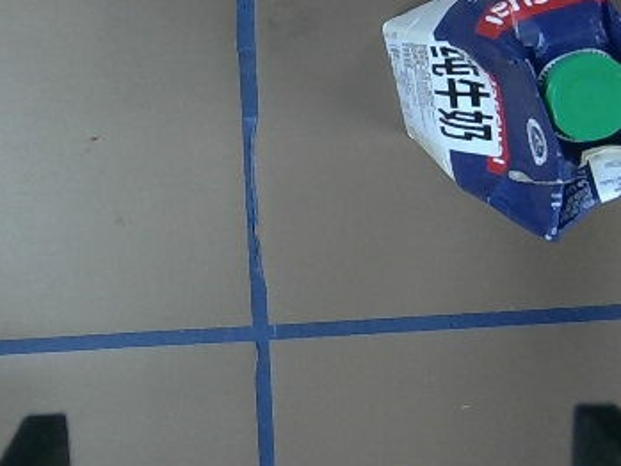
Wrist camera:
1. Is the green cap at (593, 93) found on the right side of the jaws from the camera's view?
yes
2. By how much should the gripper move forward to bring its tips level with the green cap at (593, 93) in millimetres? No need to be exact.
136
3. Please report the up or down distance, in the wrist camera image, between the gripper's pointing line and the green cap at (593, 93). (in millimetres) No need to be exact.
up: 59
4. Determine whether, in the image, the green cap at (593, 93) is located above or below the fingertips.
above
